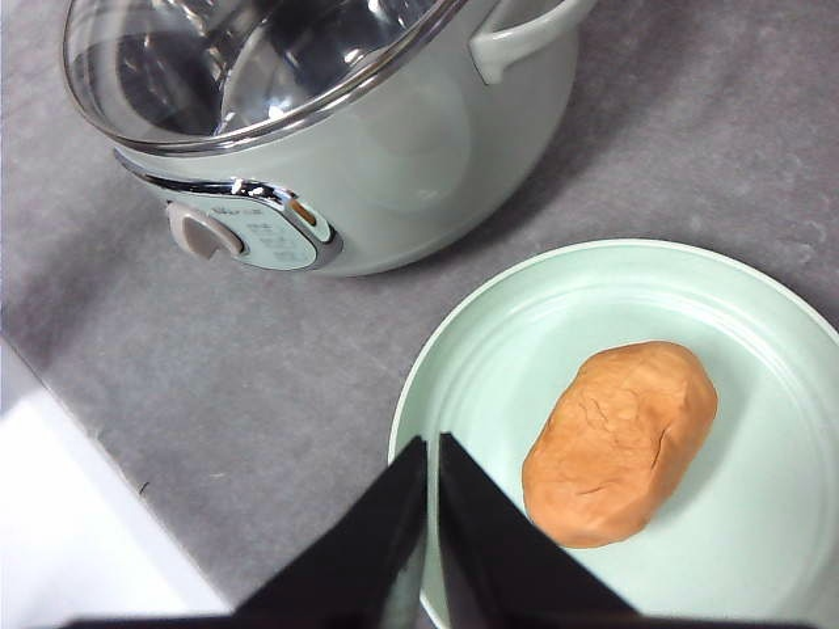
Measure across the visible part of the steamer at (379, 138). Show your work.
Physical span ≈ 20.9 cm
Opposite edges: (109, 138), (551, 138)
Span in the image = 551 − 109 = 442 px
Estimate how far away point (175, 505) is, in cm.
34.1
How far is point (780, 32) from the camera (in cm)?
32.0
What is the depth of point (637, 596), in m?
0.244
